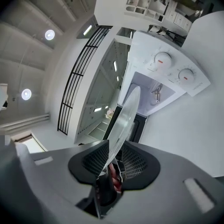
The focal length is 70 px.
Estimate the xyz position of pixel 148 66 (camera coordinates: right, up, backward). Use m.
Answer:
(0.085, 0.108, -0.125)

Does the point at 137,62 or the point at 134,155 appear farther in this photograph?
the point at 137,62

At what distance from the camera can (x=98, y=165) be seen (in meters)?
0.08

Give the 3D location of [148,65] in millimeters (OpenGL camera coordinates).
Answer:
(85, 109, -122)

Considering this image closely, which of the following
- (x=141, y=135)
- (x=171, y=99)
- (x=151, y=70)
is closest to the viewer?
(x=151, y=70)

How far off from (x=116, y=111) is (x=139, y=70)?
31.0 cm

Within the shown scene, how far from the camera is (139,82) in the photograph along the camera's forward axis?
0.51 meters

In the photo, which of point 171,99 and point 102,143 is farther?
point 171,99

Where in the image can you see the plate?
[123, 127]

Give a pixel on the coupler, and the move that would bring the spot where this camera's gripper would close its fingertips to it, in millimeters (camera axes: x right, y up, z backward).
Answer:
(156, 92), offset (270, 170, -241)

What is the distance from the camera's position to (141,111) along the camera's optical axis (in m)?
0.45

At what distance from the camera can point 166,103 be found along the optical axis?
0.766 ft

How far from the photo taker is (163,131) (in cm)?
23.9

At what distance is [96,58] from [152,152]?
323.3 centimetres

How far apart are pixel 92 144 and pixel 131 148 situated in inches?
2.13

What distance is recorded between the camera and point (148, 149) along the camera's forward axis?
0.07 m

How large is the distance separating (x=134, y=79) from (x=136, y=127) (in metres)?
0.39

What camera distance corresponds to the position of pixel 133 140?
17.29 inches

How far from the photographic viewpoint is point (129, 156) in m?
0.08
